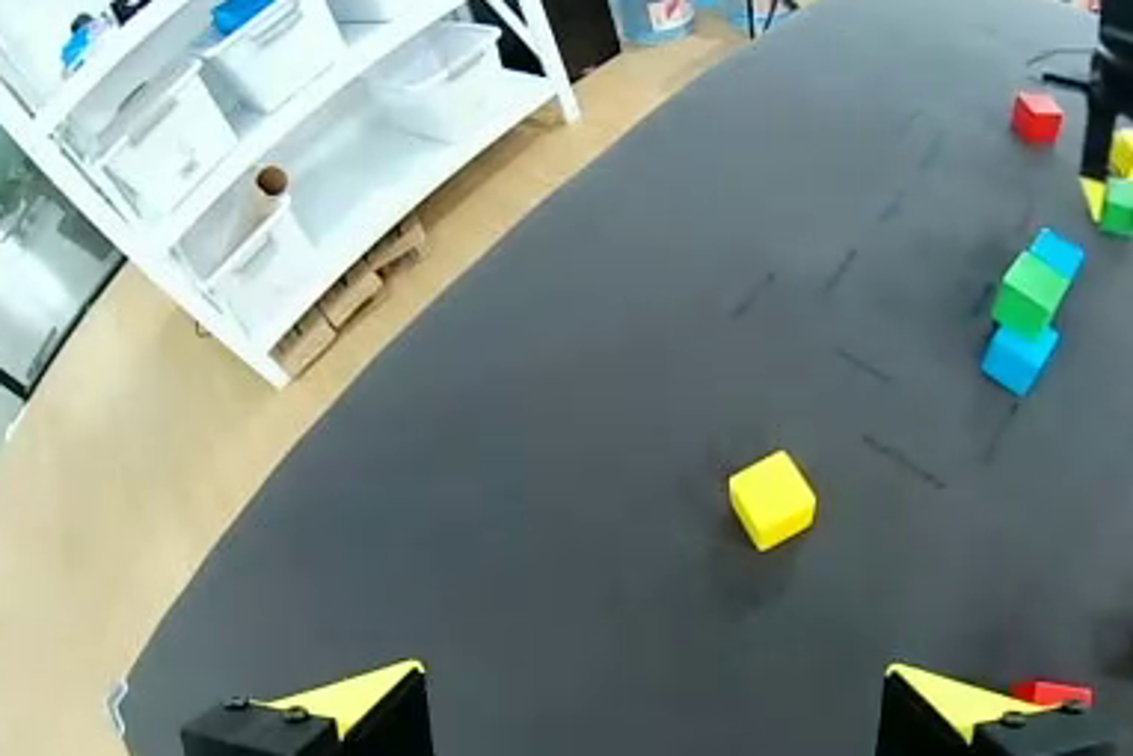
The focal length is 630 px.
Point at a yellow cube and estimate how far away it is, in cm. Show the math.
Position in the image: (772, 493)
Edges: (738, 518), (806, 481)
Span in pixels = sqrt((806 - 738)**2 + (518 - 481)**2) = 77 px
Actual span ~ 3.6 cm
Depth = focal length * actual span / span in pixels = 630 * 3.6 / 77 = 29.5 cm
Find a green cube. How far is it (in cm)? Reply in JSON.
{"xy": [1033, 286], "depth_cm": 26.4}
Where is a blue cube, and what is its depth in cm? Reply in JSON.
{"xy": [1015, 360], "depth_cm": 28.6}
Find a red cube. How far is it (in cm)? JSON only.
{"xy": [1033, 114], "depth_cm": 36.1}
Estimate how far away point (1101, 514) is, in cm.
26.5
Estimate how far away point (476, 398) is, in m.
0.37
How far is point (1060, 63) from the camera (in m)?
0.43
